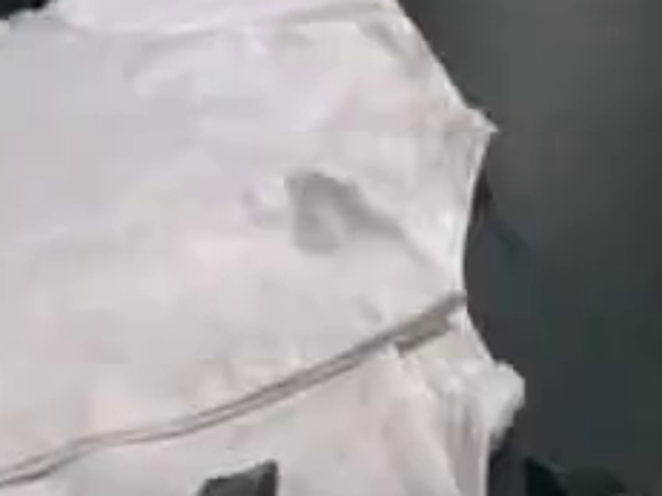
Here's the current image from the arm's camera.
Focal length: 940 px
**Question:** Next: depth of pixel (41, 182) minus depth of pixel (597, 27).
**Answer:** -123 millimeters

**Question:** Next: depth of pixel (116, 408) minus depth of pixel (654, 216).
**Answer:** -85 millimeters

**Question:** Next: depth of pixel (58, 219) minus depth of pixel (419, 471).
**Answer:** 121 millimeters

